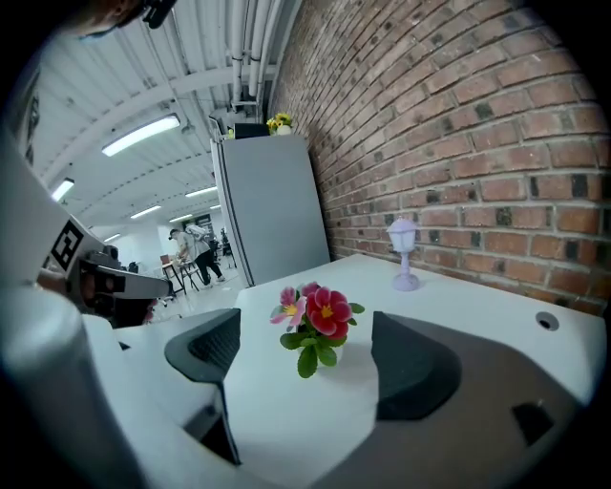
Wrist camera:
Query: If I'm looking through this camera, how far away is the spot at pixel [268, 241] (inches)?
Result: 30.4 inches
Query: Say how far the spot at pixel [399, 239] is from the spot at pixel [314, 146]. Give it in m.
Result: 0.822 meters
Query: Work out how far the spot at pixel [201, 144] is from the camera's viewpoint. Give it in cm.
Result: 215.9 centimeters
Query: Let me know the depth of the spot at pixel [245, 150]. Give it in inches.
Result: 26.9 inches
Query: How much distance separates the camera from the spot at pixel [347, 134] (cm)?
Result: 54.7 centimeters
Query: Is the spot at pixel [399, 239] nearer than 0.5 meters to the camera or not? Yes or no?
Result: yes
